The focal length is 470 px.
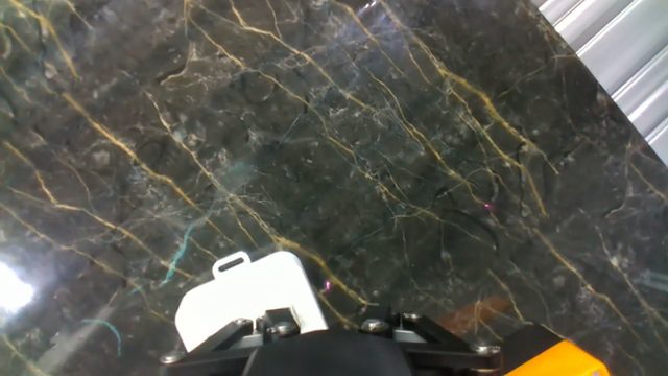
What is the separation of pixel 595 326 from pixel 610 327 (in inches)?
0.45

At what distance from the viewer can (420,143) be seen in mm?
298

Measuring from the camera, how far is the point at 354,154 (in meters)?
0.292

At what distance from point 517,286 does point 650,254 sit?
3.97 inches

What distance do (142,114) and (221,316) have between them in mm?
123

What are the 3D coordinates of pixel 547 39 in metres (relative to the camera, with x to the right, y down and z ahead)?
(0.136, -0.093, 0.306)

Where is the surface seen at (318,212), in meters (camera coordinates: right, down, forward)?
(-0.011, 0.018, 0.291)

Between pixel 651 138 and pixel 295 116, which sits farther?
pixel 651 138

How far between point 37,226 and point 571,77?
0.339 meters

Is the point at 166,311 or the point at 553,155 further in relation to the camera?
the point at 553,155

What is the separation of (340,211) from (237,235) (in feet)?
0.212

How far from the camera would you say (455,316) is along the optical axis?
309mm

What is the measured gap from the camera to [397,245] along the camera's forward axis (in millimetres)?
300

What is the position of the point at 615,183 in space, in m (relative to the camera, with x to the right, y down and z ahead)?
(0.188, 0.000, 0.320)

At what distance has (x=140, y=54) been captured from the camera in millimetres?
269

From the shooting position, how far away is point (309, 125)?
28.6 centimetres

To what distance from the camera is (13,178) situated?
26.3 centimetres

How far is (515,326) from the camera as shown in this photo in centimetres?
31.6

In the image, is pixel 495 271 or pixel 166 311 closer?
pixel 166 311

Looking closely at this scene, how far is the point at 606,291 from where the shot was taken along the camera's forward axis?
0.325 metres

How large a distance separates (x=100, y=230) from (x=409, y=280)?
188 mm
